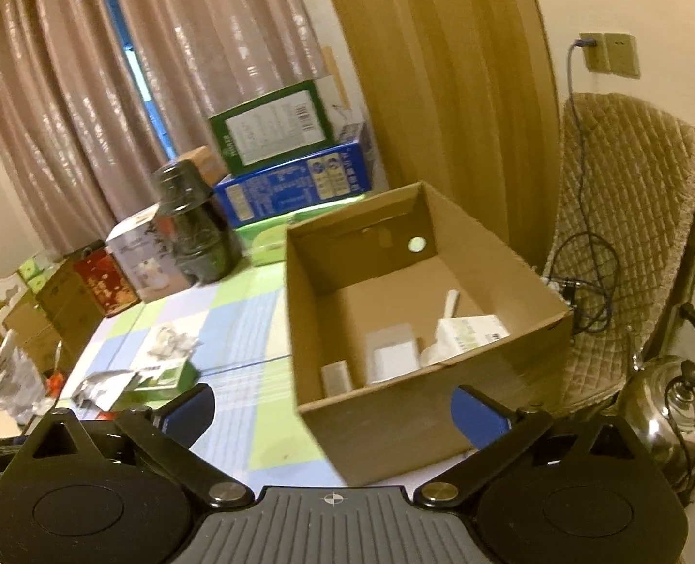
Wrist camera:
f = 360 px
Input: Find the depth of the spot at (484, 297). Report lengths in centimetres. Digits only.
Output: 41.8
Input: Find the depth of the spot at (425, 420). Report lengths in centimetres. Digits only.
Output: 25.7
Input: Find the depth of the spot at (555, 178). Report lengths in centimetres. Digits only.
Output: 86.9
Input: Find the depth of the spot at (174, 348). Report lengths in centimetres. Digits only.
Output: 53.6
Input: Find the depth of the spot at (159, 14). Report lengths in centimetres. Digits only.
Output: 114.0
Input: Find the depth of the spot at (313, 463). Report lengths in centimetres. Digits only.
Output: 33.6
